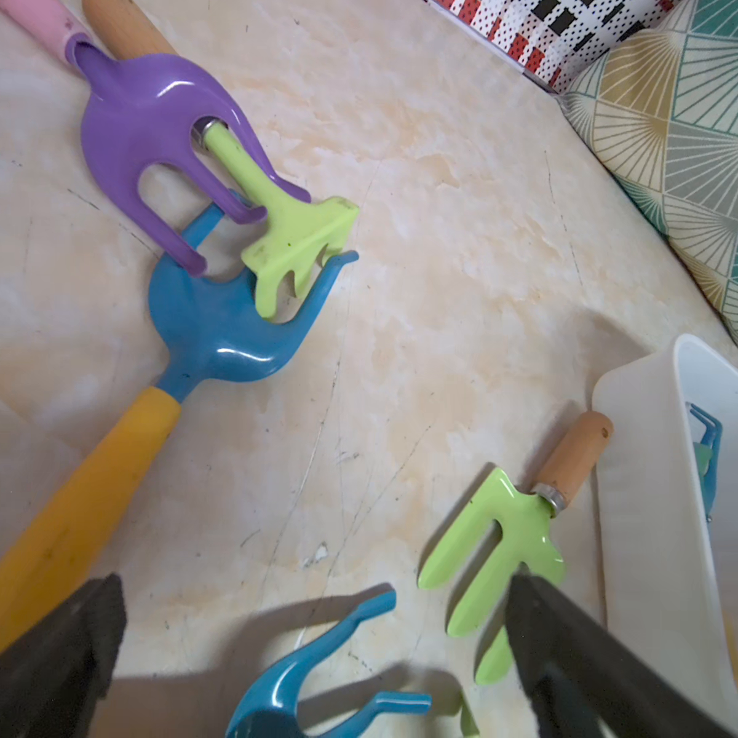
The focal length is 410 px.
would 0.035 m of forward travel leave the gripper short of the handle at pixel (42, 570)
no

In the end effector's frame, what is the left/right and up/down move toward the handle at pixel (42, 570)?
0.082 m to the left / 0.021 m down

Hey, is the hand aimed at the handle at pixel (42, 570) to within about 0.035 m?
no

